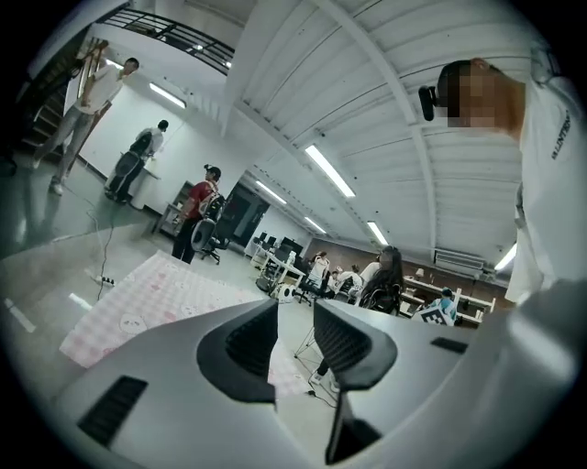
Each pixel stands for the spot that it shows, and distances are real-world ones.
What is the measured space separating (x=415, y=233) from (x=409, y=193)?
135.8cm

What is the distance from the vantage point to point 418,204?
200.7 centimetres

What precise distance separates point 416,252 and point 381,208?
84.22 inches

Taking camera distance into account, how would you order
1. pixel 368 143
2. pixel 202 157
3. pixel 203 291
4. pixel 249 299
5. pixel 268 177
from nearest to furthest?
pixel 203 291 < pixel 249 299 < pixel 368 143 < pixel 202 157 < pixel 268 177

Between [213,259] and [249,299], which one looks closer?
[249,299]

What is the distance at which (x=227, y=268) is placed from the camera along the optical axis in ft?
9.42

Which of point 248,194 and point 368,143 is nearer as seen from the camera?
point 368,143

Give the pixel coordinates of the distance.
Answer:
(198, 215)

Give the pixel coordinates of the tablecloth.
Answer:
(138,301)

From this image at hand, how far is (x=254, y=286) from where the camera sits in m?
2.78

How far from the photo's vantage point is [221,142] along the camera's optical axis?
2.64 m

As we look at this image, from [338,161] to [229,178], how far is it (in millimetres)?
2434

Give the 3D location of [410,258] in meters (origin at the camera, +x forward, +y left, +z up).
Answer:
(3.525, -3.567, -0.765)

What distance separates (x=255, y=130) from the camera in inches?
92.50

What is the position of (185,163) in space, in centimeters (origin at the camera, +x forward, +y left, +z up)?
(230.1, 230.2, 149.7)

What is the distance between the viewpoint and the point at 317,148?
173.6 centimetres

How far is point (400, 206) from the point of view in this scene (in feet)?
7.68

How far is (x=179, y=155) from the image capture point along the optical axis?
2.18 metres

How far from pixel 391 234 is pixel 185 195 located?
5062 mm
